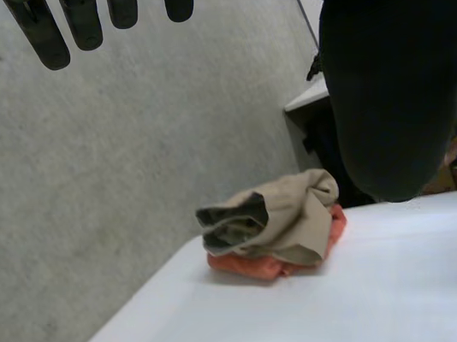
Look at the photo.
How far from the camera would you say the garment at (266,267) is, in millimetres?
Roughly 539mm.

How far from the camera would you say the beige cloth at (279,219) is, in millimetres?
Roughly 506mm.

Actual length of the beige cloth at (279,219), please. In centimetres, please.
Roughly 22.3cm.

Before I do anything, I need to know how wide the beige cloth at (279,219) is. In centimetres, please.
Roughly 12.9cm.

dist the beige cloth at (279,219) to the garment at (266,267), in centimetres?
Roughly 9.1cm.

